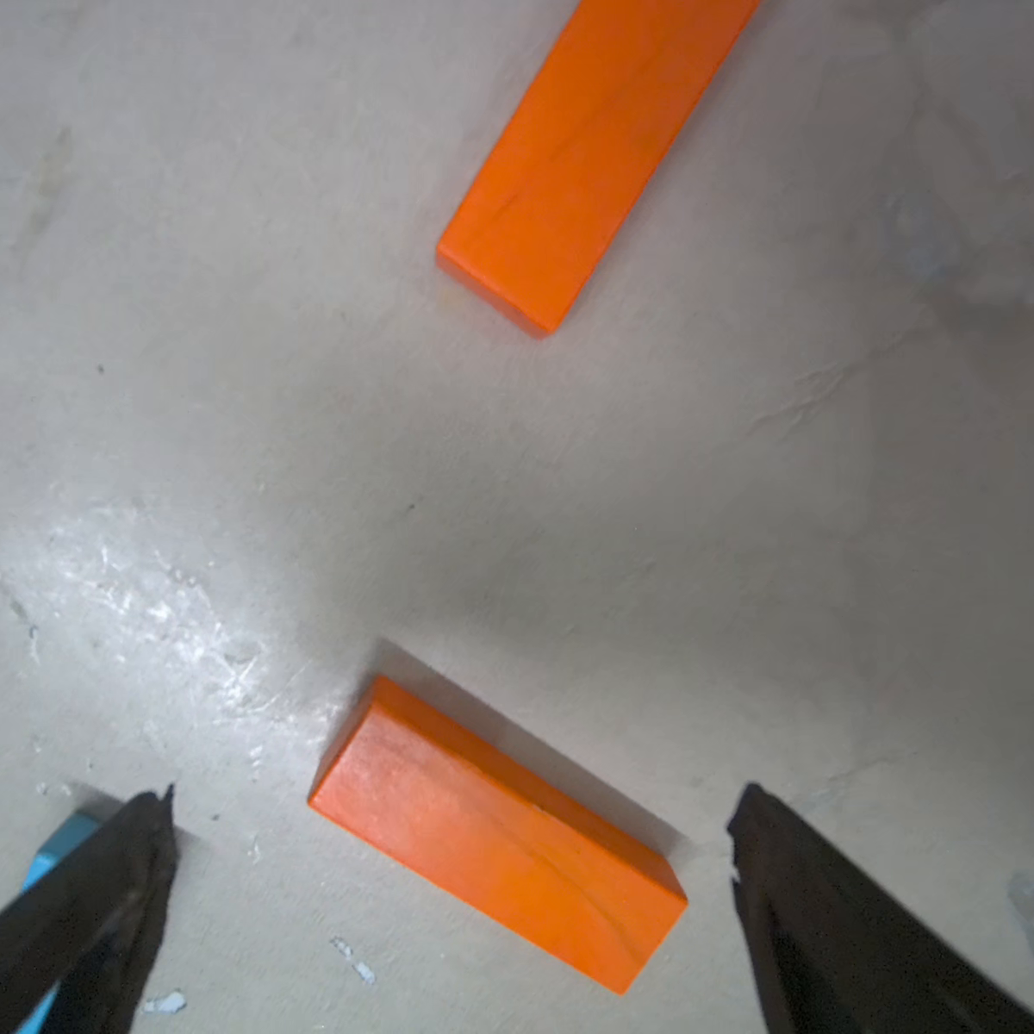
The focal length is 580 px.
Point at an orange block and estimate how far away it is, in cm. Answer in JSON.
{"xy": [420, 787], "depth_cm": 13.1}
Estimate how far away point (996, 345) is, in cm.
13.7
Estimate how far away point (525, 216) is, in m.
0.114
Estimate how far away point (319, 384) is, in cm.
13.1
